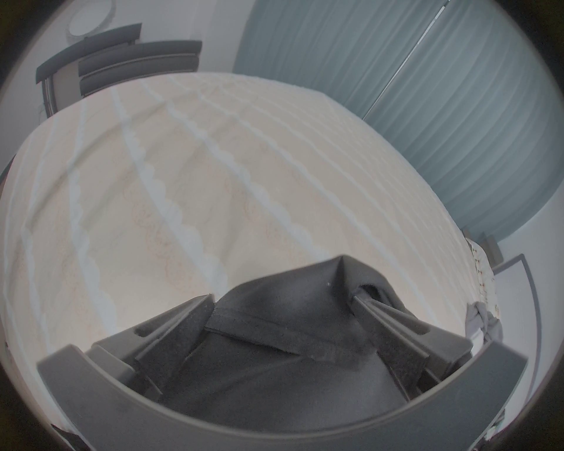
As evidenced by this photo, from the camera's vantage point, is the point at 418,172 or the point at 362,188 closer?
the point at 362,188

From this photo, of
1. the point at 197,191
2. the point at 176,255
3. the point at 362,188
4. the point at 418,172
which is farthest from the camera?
the point at 418,172

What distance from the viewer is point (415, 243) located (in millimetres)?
219

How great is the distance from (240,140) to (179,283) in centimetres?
17.1

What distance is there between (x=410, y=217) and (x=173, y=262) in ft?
1.268

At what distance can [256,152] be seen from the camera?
0.564 feet

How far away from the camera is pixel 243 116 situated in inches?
8.47

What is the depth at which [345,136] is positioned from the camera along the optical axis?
35.9 centimetres

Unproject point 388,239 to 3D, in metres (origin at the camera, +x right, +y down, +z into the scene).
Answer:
(0.149, 0.020, 0.186)

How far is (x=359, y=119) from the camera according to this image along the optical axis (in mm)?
720

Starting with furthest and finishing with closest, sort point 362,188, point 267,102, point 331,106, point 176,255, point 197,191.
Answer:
point 331,106 > point 267,102 > point 362,188 > point 197,191 > point 176,255

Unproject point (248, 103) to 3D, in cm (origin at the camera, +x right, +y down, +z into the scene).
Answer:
(-6.6, -24.6, 25.5)

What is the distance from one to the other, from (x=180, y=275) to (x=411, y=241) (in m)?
0.317

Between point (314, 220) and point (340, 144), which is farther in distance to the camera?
point (340, 144)

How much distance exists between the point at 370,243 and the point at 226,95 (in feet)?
1.244

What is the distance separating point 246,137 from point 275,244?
15.0cm

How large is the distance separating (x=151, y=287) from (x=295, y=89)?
81.7cm

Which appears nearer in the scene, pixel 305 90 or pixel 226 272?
pixel 226 272

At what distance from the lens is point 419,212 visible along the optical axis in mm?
313

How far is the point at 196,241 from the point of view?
0.323 ft

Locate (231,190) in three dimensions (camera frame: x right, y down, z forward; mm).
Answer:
(-44, -31, 131)

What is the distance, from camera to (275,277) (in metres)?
0.107

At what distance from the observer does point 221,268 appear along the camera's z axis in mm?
96
